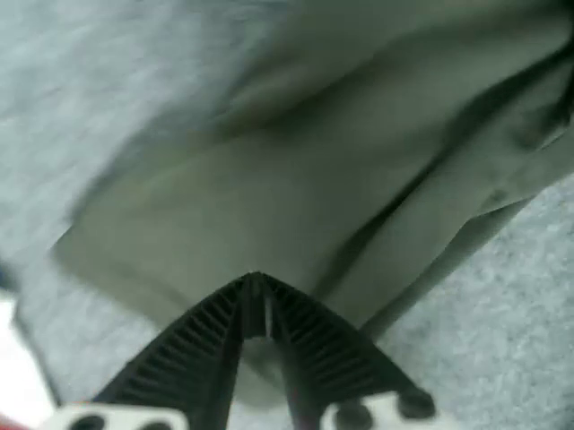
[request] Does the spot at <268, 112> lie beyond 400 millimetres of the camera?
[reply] No
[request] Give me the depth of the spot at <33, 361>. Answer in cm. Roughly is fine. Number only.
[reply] 21
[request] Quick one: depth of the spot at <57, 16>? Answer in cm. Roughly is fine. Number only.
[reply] 16
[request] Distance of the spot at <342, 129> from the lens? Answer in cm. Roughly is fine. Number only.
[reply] 18
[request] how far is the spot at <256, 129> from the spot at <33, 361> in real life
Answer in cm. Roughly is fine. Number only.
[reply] 17
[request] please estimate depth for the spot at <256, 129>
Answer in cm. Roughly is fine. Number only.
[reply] 18
